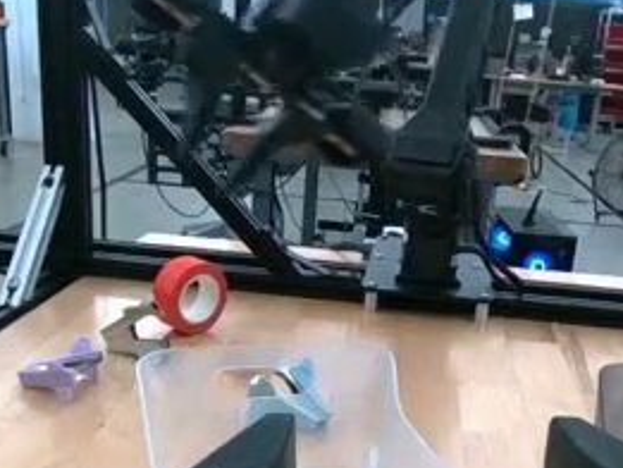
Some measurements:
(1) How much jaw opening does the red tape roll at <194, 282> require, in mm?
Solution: approx. 63 mm
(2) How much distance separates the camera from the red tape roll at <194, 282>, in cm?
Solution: approx. 68.8 cm
